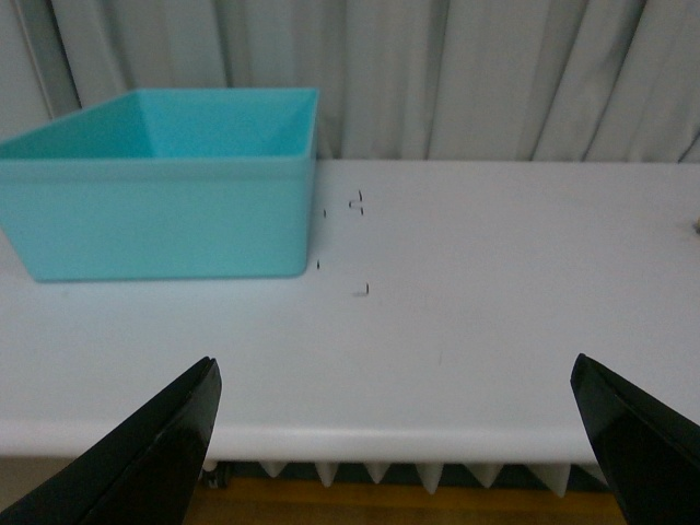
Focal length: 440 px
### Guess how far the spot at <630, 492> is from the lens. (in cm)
8.2 cm.

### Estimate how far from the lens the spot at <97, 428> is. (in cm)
26.9 cm.

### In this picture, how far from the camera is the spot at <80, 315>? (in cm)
36.1 cm.

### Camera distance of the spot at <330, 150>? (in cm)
61.7 cm.

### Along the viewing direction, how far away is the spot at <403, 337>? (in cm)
33.8 cm.

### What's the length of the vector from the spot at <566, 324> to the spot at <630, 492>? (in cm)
30.2 cm.

